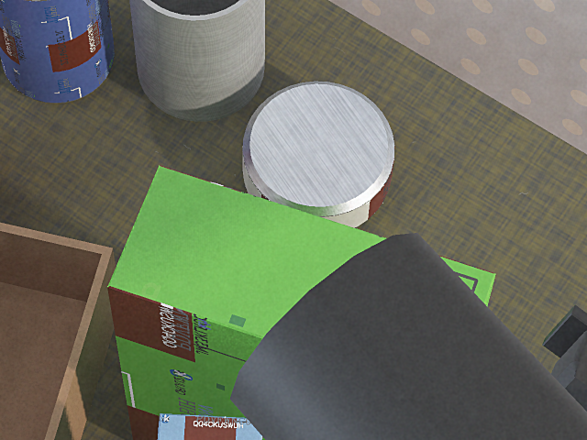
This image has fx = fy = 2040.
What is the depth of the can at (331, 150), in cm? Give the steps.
Actual size ≈ 8.5 cm
Endpoints: (248, 124), (392, 170)
Size in the image = √((392 − 248)² + (170 − 124)²) = 151 px
Depth = focal length × actual size ÷ size in the image = 2040 × 8.5 ÷ 151 = 114.8 cm
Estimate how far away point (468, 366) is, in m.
0.572
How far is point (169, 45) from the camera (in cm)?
110.8
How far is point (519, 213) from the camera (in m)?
1.160
